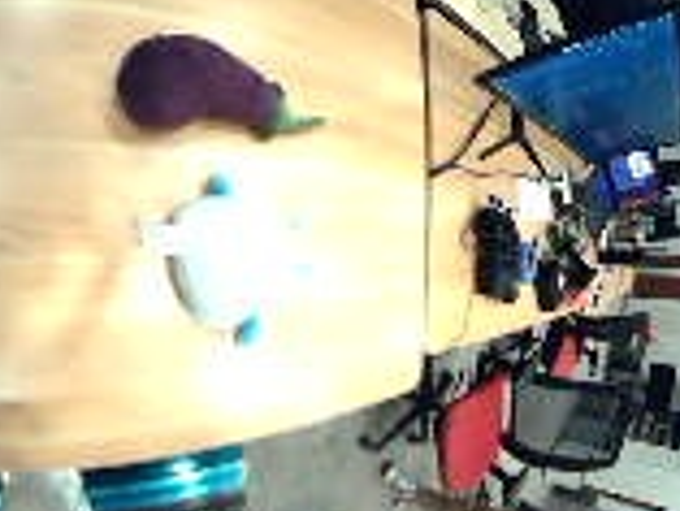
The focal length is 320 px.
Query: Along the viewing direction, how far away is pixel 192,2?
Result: Approx. 29.7 cm
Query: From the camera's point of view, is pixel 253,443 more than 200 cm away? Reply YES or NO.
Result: NO
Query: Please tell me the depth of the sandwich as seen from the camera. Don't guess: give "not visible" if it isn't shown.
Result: not visible
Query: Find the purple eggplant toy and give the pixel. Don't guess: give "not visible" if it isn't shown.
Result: 205,84
